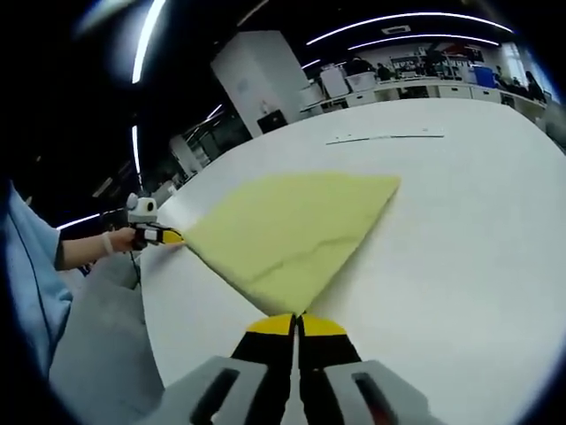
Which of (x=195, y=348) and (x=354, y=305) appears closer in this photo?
(x=354, y=305)

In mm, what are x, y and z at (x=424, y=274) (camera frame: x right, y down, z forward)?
(94, 34, 106)

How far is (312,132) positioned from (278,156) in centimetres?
18.3

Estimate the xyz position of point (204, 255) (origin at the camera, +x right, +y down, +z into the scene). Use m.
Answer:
(-0.140, 0.046, 0.273)

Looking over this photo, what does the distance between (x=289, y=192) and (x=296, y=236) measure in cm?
11.6

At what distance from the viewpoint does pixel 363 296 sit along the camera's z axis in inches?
4.78

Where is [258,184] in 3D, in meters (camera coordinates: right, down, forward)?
(-0.076, -0.095, 0.410)

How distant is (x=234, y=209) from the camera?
35.2cm

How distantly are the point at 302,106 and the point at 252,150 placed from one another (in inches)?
79.18

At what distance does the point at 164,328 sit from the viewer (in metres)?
0.197

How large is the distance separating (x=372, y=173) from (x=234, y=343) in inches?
10.64

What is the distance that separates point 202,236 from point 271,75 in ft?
9.769

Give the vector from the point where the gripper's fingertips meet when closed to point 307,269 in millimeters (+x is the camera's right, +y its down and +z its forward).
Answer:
(1, -19, 25)

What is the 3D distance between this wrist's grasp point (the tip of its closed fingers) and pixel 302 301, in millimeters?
7

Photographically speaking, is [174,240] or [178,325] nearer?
[178,325]

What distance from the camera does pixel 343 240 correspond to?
0.516 feet

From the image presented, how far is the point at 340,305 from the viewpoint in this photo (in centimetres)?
12.5

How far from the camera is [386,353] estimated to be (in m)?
0.084

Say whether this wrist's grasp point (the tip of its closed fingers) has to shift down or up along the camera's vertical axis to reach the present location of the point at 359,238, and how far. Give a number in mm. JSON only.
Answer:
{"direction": "up", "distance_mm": 45}

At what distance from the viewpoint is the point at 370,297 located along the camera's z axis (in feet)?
0.387

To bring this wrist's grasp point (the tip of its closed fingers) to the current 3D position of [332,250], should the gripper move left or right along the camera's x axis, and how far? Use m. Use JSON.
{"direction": "right", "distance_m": 0.022}

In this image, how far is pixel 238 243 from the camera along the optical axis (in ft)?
0.801

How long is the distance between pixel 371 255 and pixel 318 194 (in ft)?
0.409

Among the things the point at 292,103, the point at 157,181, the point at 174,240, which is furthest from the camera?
the point at 157,181

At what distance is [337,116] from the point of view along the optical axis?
0.693 metres

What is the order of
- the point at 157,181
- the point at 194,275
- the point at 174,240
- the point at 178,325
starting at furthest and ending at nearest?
the point at 157,181 → the point at 174,240 → the point at 194,275 → the point at 178,325

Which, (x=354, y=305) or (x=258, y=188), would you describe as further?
(x=258, y=188)
